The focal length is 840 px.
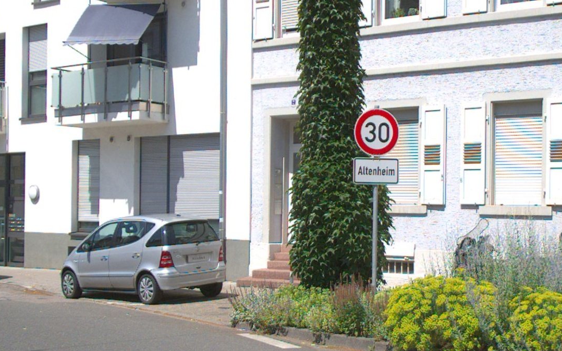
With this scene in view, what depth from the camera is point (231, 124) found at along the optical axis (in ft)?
64.0

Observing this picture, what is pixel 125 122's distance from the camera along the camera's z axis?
809 inches

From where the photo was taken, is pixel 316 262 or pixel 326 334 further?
pixel 316 262

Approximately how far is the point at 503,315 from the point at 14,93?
19191mm

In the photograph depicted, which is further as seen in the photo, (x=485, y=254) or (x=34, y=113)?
(x=34, y=113)

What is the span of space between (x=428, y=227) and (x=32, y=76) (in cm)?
1317

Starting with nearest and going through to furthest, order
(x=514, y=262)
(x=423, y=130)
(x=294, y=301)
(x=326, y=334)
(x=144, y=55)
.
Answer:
(x=514, y=262)
(x=326, y=334)
(x=294, y=301)
(x=423, y=130)
(x=144, y=55)

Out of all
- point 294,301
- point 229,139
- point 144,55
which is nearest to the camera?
point 294,301

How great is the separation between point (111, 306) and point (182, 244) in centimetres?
171

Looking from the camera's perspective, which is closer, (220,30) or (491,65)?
(491,65)

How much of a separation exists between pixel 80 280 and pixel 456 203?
7647 mm

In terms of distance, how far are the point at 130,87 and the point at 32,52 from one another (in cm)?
556

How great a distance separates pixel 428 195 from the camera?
16505mm

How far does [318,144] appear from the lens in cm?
1205

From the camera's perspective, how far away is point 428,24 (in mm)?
16658

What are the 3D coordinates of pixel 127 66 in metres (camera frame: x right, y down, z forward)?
(-4.21, -2.86, 23.68)

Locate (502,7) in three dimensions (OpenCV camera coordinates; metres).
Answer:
(4.26, -3.08, 16.01)

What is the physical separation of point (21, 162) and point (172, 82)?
8591 mm

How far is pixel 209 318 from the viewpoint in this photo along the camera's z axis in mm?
13521

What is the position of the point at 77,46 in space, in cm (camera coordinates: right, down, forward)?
(-470, -285, 2000)

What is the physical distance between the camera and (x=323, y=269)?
11.8 metres

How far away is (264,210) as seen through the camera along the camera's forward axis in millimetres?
18931

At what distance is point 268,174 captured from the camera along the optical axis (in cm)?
1891
